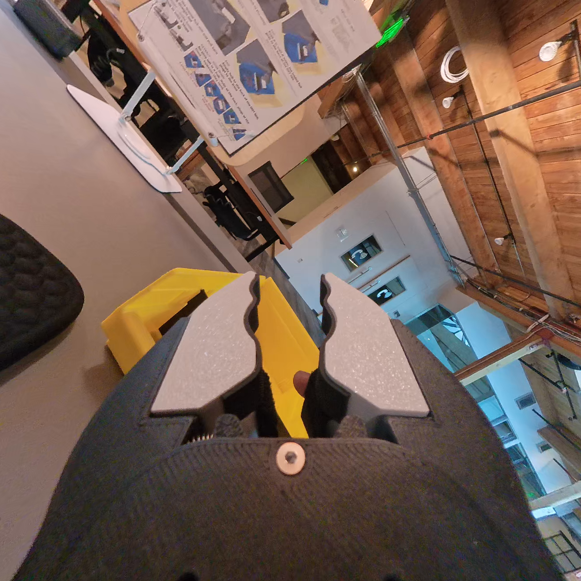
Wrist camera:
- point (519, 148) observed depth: 268.7 centimetres
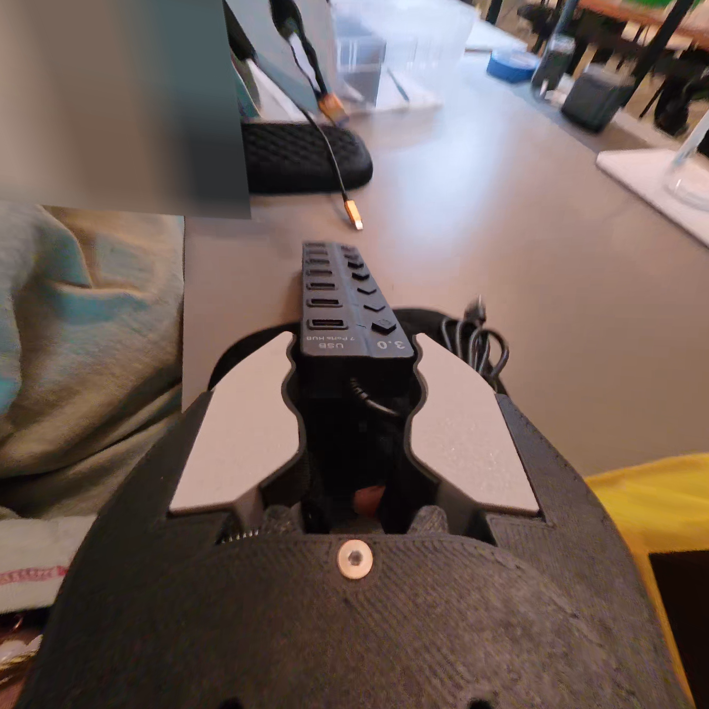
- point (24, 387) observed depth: 18.1 centimetres
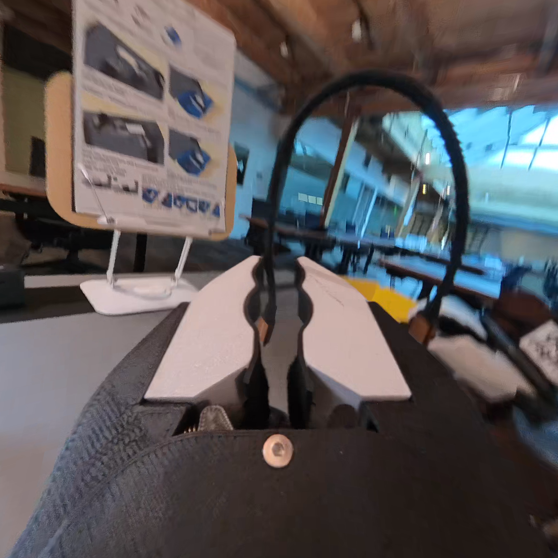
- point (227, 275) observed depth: 11.0 centimetres
